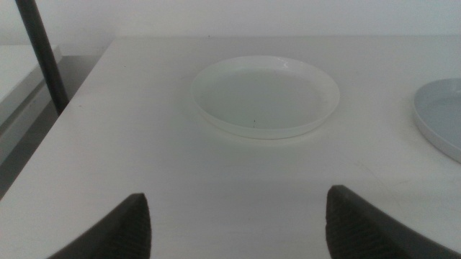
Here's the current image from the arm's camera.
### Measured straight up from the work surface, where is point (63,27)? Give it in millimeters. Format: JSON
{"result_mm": 19}

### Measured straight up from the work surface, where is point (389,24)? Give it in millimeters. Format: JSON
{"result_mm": 24}

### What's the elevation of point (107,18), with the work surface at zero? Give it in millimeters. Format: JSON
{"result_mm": 35}

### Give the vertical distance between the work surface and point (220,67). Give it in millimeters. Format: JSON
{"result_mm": 16}

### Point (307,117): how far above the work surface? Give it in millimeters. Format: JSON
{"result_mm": 0}

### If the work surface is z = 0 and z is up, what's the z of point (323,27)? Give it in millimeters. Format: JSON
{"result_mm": 17}

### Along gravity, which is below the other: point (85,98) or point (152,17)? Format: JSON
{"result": "point (85,98)"}

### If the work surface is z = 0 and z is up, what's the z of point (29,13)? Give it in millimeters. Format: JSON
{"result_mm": 114}

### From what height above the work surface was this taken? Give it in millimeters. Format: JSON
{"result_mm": 216}

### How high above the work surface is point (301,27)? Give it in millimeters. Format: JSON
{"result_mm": 17}

